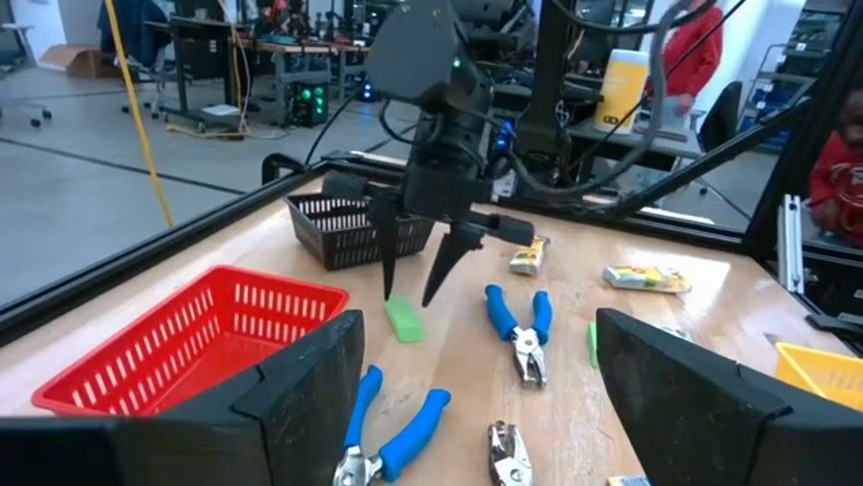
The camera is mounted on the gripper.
Suppose the blue-handled plier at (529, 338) got nudged directly toward the bright green eraser block at (399, 308). Would it move to the left or right in the image?
(a) left
(b) right
(a) left
From the camera's viewpoint, on which side of the blue-handled plier is the bright green eraser block at (399, 308) not located: right or left?
(a) left
(b) right
(b) right
